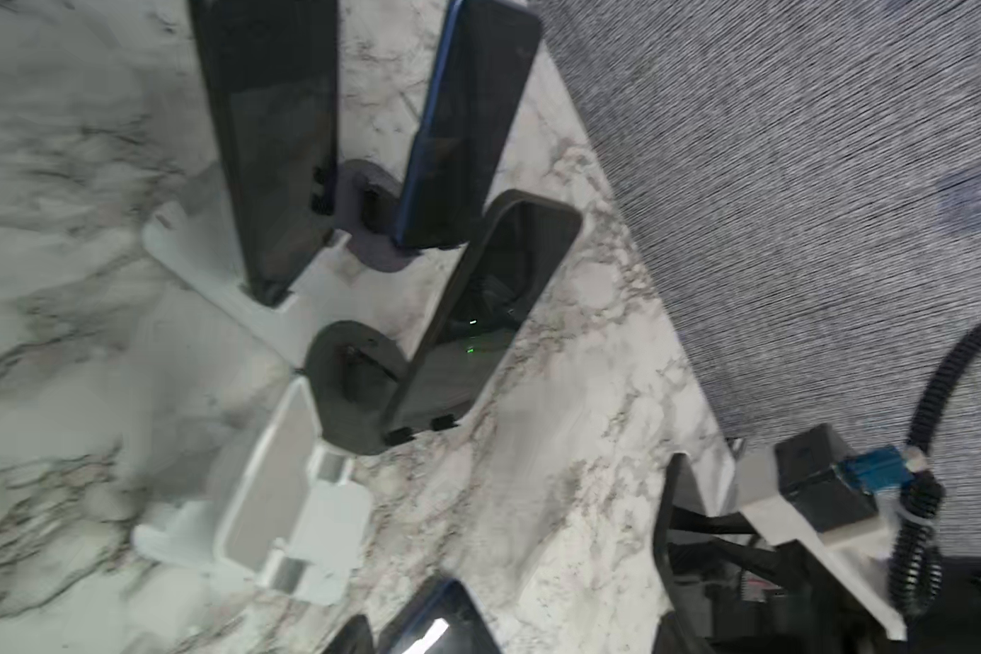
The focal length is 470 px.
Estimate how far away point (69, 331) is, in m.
0.23
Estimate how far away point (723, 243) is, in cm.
66.5
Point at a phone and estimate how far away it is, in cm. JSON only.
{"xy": [490, 32], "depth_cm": 25.8}
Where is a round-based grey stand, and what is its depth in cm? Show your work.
Position in the image: (358, 363)
Endpoints: (339, 447), (363, 324)
Apparent size = √((363 − 339)² + (447 − 324)²) = 125 px
True size ≈ 8.0 cm
Distance = focal length × true size ÷ apparent size = 470 × 8.0 ÷ 125 = 30.1 cm
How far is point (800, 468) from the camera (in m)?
0.20
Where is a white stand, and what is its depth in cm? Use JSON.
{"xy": [273, 528], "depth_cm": 20.1}
